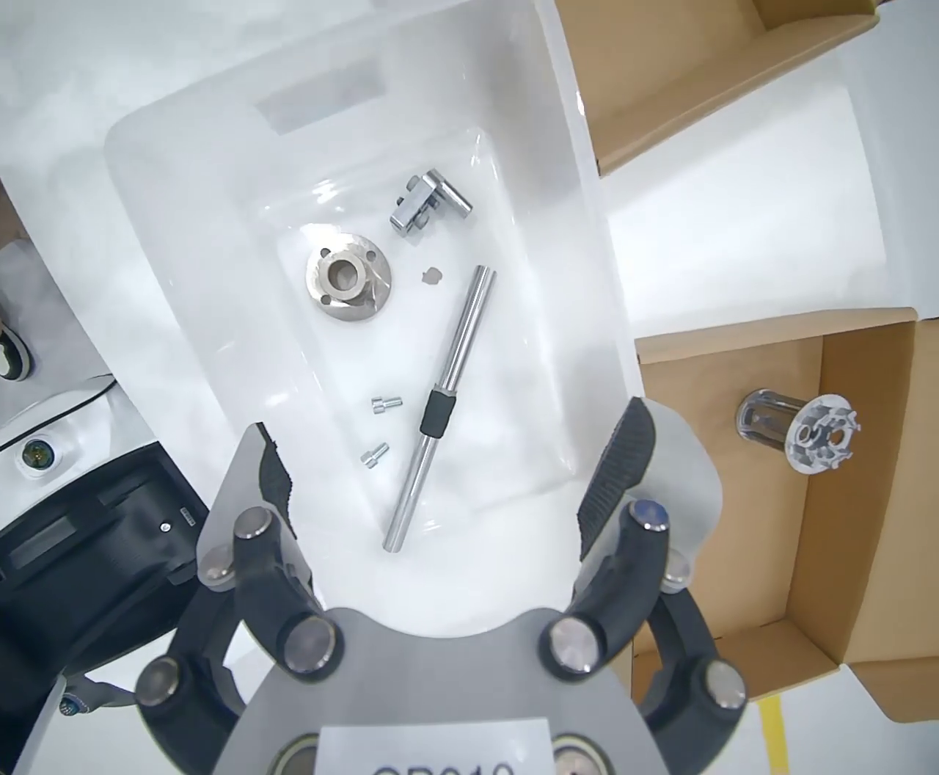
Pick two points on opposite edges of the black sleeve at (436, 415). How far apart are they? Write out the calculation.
Real size: about 3.7 cm
Edges: (429, 437), (445, 389)
Size in pixels = sqrt((445 - 429)^2 + (437 - 389)^2) = 51 px
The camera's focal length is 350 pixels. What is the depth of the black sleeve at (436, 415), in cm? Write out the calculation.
Distance = focal length * real size / size in pixels = 350 * 3.7 / 51 = 25.4 cm
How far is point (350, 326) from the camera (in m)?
0.256
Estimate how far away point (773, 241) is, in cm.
25.9
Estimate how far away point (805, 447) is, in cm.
23.7
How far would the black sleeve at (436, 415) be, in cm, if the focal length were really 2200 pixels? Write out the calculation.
Distance = focal length * real size / size in pixels = 2200 * 3.7 / 51 = 159.6 cm
